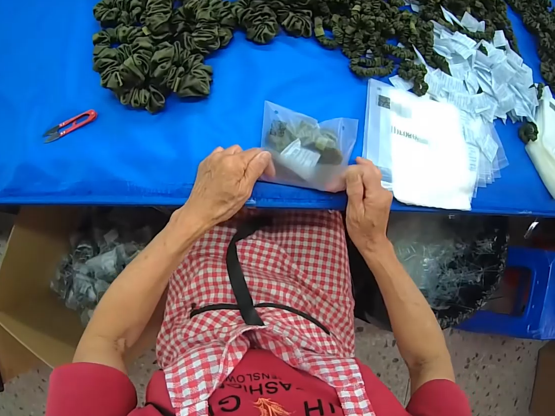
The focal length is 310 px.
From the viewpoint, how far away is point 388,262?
0.403m

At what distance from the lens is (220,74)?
1.432ft

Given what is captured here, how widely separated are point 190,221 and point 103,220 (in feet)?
2.384

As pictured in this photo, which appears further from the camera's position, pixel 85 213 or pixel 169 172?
pixel 85 213

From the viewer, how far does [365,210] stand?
14.87 inches

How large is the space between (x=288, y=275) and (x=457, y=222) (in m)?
0.724

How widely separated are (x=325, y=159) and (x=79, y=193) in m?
0.356

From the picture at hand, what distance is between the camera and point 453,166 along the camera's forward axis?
18.16 inches

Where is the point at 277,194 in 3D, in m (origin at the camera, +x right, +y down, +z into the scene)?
(0.000, -0.018, 0.423)

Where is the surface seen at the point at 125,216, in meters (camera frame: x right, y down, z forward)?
(-0.485, 0.025, 0.901)

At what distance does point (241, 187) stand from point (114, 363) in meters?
0.264

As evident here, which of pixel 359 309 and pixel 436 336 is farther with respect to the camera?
pixel 359 309

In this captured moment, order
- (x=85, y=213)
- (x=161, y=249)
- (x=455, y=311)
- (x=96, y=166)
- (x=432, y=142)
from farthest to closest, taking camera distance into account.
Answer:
(x=85, y=213), (x=455, y=311), (x=432, y=142), (x=96, y=166), (x=161, y=249)

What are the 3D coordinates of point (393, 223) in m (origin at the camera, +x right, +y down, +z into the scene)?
(0.385, 0.047, 0.965)

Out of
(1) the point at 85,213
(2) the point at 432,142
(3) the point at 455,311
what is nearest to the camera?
(2) the point at 432,142

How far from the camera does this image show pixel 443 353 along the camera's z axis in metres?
0.360

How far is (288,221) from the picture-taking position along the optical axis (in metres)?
0.621

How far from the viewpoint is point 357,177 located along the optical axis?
367 mm

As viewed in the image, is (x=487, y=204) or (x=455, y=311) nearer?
(x=487, y=204)

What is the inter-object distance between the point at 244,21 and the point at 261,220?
0.386 m

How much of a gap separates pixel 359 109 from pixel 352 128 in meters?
0.082

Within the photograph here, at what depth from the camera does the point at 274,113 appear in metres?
0.383

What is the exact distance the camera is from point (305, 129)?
0.383 metres
